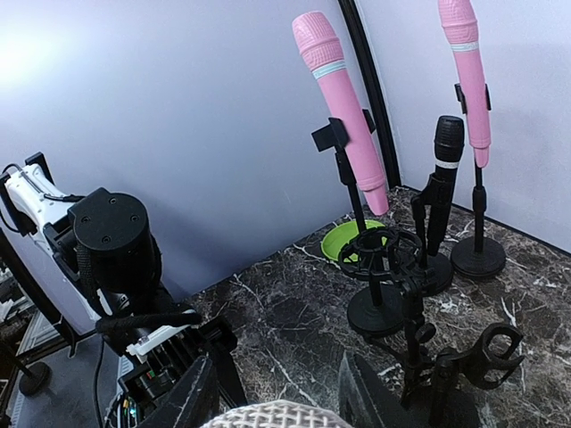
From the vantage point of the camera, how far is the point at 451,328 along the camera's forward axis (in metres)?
0.388

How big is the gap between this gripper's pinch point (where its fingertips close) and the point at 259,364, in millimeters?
418

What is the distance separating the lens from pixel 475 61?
10.85 inches

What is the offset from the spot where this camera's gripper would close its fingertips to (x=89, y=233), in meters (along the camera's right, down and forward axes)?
(-0.134, -0.039, 0.096)

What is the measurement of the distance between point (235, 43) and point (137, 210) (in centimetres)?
54.6

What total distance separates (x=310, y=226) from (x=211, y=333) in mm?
619

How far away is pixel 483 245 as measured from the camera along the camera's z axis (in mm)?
459

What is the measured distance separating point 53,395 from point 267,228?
680 millimetres

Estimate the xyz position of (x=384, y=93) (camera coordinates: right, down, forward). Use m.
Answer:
(0.287, -0.324, 0.738)

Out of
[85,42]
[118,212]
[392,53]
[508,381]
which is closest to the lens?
[118,212]

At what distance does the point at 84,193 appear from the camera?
1.898 ft

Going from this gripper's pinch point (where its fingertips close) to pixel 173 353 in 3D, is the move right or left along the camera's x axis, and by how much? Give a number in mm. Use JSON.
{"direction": "left", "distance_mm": 53}

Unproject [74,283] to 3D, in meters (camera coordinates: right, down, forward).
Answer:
(-0.192, 0.065, 0.241)

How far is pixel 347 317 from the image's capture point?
490 mm

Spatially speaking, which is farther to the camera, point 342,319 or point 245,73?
point 245,73

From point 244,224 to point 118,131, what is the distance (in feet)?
1.206

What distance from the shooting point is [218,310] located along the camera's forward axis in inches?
24.21

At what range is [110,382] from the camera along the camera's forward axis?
1.627 feet

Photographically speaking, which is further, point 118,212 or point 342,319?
point 342,319

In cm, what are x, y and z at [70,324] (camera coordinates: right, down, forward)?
(-54.6, 28.8, 64.3)

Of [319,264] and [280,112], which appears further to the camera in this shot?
[280,112]

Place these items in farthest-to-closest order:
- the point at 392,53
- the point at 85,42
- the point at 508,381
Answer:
the point at 392,53
the point at 85,42
the point at 508,381

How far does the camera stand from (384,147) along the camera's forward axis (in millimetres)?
819

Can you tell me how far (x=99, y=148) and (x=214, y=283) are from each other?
0.430 m

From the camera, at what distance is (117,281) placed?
0.210m

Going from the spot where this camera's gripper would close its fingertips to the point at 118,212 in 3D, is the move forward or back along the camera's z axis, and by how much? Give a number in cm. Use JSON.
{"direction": "forward", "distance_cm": 11.1}

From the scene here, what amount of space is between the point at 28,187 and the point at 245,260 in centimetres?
55.0
